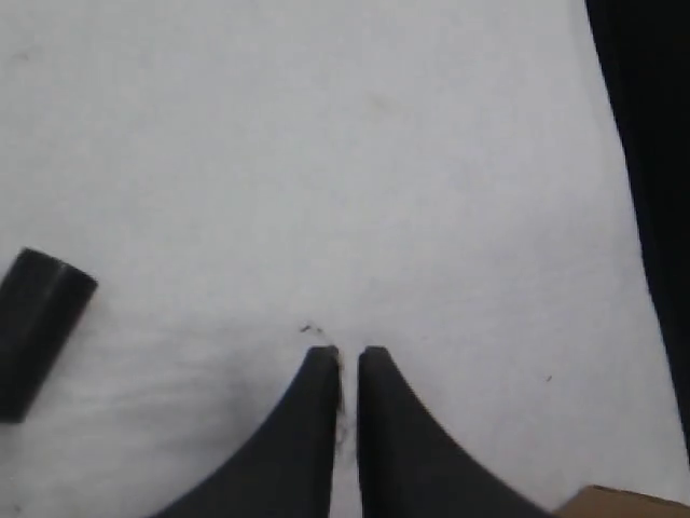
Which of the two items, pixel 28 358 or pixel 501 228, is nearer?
pixel 28 358

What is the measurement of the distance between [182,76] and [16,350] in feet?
0.254

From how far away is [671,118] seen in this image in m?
0.280

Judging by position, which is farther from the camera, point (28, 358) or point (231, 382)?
point (231, 382)

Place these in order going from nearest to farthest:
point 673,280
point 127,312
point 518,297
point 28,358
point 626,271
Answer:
point 28,358, point 127,312, point 518,297, point 626,271, point 673,280

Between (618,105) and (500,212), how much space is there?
0.115 m

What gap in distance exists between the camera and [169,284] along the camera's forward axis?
133 millimetres

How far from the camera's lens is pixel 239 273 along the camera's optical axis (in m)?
0.142

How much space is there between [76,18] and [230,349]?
3.55 inches

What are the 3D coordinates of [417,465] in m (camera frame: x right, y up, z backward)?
(0.009, -0.031, -0.070)

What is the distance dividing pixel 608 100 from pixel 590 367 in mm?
118

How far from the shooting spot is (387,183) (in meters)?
0.171

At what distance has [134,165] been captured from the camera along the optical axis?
0.433ft

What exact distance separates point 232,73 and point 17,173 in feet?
0.196

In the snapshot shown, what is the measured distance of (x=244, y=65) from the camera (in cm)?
15.0

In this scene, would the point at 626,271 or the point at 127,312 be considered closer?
the point at 127,312

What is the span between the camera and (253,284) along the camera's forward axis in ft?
0.472

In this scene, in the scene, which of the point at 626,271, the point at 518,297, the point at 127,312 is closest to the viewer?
the point at 127,312

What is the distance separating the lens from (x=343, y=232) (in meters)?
0.160

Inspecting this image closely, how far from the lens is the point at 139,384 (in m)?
0.126

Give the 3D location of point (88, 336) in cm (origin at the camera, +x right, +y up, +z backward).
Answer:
(-6.1, -2.3, -12.2)

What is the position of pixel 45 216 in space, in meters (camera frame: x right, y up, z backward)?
(-0.070, 0.005, -0.121)
